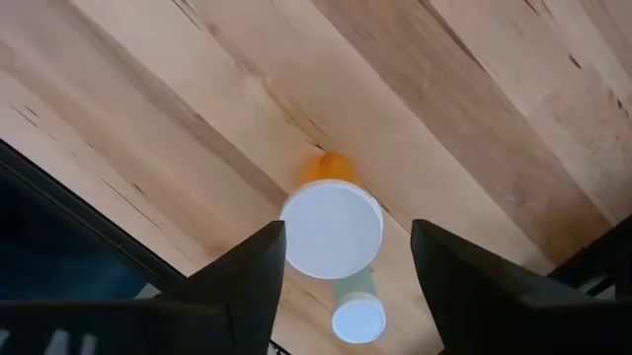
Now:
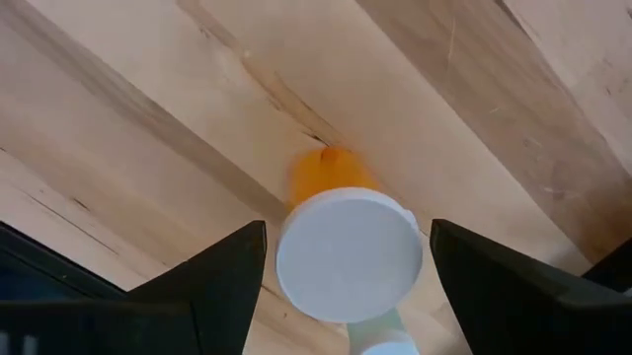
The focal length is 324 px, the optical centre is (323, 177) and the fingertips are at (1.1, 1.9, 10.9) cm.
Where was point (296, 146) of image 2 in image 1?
[301, 151]
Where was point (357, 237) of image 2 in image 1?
[334, 212]
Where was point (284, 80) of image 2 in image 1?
[297, 101]
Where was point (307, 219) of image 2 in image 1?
[300, 201]
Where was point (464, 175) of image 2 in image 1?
[438, 181]
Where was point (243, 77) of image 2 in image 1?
[264, 98]
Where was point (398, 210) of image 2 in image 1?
[365, 197]
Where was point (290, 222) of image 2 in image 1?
[287, 202]
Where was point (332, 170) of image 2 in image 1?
[328, 171]
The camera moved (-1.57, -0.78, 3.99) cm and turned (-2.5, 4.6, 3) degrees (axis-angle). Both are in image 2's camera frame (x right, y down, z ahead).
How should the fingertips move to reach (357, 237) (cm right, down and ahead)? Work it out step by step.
In image 1: (334, 212)
Lens distortion: small
Without the rotation = (334, 212) rotated by (2.5, -4.6, -3) degrees = (309, 198)
Disparity in x = 309 - 357 = -48 px
Pixels from centre = 309 - 323 = -14 px
Depth = (focal length * move right - pixels from centre * move ahead) / disparity = (324 * (-1.57) - (-14) * 3.99) / (-48) = (-508.68 - (-55.86)) / (-48) = -452.82 / (-48) = 9.4 cm
Right of the camera = (x - centre x) * depth / focal length = (357 - 323) * 9.4 / 324 = 1.0 cm
Down from the camera = (y - centre y) * depth / focal length = (237 - 177) * 9.4 / 324 = 1.7 cm
Offset = (right, down, depth) - fingertips = (1.0, 1.7, 9.4) - (1.1, 1.9, 10.9) = (-0.1, -0.2, -1.5) cm
Between the fingers? yes
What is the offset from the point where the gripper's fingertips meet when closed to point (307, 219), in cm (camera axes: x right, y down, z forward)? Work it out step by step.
In image 1: (300, 201)
Lens distortion: small
Without the rotation = (300, 201) rotated by (2.5, -4.6, -3) degrees = (275, 189)
Disparity in x = 275 - 307 = -32 px
Pixels from centre = 275 - 323 = -48 px
Depth = (focal length * move right - pixels from centre * move ahead) / disparity = (324 * (-1.57) - (-48) * 3.99) / (-32) = (-508.68 - (-191.52)) / (-32) = -317.16 / (-32) = 9.9 cm
Right of the camera = (x - centre x) * depth / focal length = (307 - 323) * 9.9 / 324 = -0.5 cm
Down from the camera = (y - centre y) * depth / focal length = (219 - 177) * 9.9 / 324 = 1.3 cm
Offset = (right, down, depth) - fingertips = (-0.5, 1.3, 9.9) - (1.1, 1.9, 10.9) = (-1.6, -0.6, -1.0) cm
Between the fingers? yes
